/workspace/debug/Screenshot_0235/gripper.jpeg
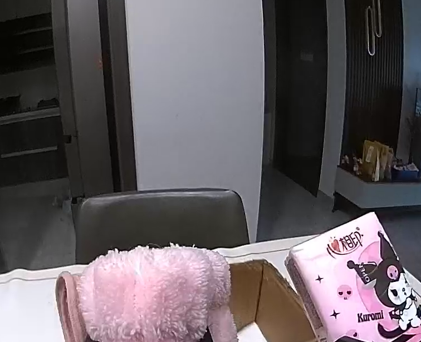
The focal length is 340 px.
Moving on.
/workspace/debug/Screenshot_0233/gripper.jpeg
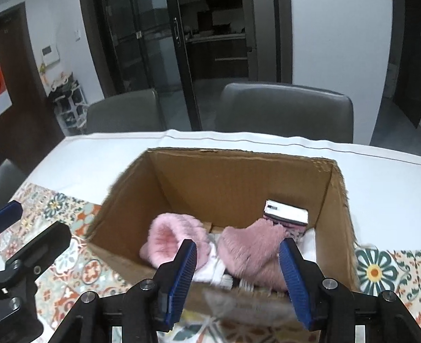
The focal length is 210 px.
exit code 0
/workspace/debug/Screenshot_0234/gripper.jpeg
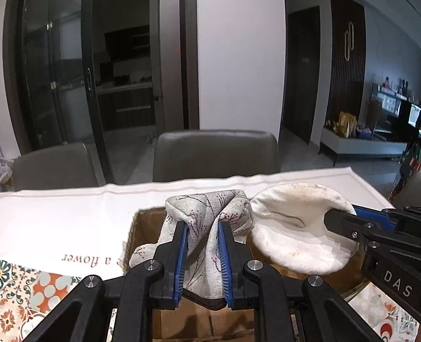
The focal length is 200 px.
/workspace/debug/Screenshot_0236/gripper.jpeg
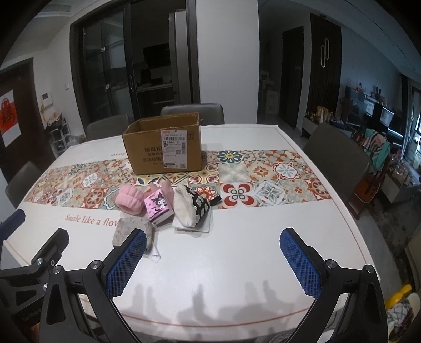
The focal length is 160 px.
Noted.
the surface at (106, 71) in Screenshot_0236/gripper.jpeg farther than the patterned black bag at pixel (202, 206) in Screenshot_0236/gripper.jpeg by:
0.9 m
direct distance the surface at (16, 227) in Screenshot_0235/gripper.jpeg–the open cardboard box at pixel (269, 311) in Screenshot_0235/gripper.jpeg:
2.4 m
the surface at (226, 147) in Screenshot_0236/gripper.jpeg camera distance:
0.6 m
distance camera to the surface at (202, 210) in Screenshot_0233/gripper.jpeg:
0.3 m
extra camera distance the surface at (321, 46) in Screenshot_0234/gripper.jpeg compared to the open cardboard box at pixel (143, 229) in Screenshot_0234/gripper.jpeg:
1.7 m
